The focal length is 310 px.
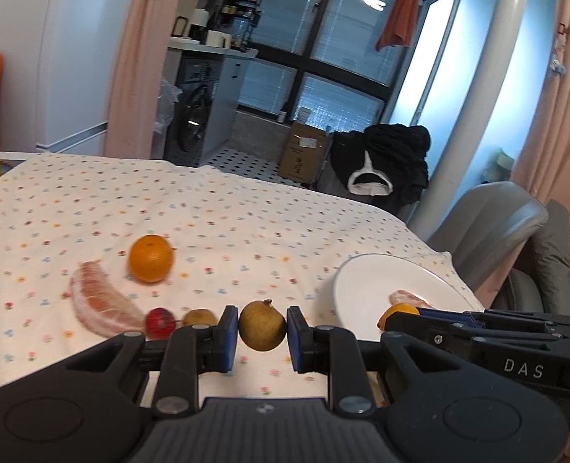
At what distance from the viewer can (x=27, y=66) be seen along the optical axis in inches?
22.35

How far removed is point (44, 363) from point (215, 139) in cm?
243.4

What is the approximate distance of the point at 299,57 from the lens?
8.069 ft

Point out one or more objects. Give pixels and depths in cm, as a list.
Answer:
- brown fruit (261, 325): 13.7 cm
- round white plate (367, 291): 32.8 cm

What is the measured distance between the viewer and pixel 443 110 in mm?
1398

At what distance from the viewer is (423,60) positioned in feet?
5.997

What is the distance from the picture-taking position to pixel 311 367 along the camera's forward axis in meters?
0.104

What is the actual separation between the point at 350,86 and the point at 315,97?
0.332 metres

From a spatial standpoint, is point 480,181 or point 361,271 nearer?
point 361,271

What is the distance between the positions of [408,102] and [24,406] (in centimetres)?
238.4

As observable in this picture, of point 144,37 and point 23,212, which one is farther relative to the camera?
point 144,37

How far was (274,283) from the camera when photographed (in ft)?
1.040

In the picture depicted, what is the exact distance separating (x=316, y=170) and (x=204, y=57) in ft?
4.282

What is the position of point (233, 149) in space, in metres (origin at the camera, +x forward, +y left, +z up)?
(2.816, 0.473, 0.769)

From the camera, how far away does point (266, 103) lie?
2.711m

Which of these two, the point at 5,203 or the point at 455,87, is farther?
the point at 455,87

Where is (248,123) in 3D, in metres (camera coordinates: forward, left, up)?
(2.703, 0.324, 0.983)

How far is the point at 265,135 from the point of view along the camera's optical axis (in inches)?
107.50
